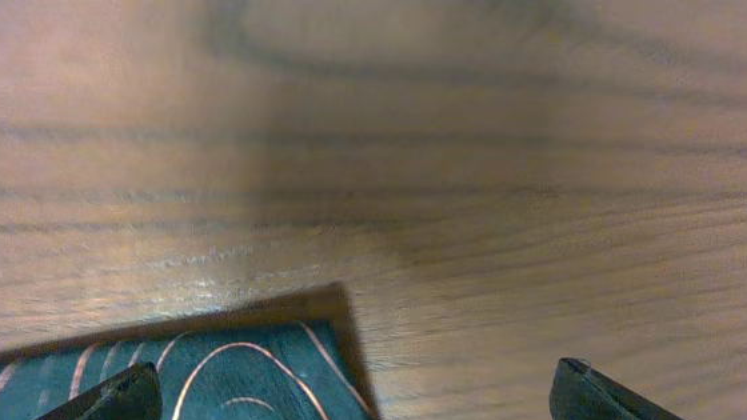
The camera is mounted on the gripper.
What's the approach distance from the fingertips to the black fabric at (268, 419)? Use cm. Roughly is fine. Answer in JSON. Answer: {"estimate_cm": 3}
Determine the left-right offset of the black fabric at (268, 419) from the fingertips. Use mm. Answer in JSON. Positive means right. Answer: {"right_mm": -27}
